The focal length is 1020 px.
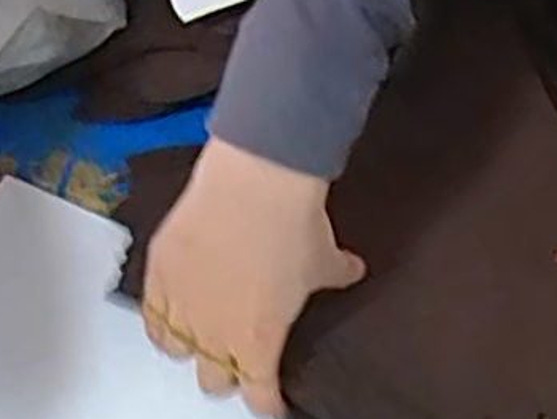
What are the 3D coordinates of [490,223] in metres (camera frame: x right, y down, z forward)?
(0.117, 0.008, 0.570)

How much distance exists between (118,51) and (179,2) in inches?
2.49

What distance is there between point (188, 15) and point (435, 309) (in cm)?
21.0

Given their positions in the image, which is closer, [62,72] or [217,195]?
[217,195]

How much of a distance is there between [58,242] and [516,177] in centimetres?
25.9

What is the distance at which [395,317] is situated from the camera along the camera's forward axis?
54.1cm

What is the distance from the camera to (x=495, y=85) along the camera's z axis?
604mm

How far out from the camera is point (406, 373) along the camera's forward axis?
1.732ft

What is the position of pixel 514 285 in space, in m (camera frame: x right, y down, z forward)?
(0.127, 0.041, 0.557)

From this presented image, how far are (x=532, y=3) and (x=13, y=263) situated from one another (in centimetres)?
35.2

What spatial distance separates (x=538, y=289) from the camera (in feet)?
1.827

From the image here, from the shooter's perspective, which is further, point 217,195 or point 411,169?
point 411,169

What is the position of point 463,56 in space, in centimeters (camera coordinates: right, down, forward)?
(10.9, -9.0, 60.7)

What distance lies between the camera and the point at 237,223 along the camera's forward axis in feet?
1.396

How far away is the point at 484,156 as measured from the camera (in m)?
0.584

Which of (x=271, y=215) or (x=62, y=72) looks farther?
(x=62, y=72)

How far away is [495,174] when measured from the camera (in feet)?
1.910

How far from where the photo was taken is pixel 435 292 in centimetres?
55.0

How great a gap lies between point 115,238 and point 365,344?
146 millimetres

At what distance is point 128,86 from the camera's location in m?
0.613

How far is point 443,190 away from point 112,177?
0.192m
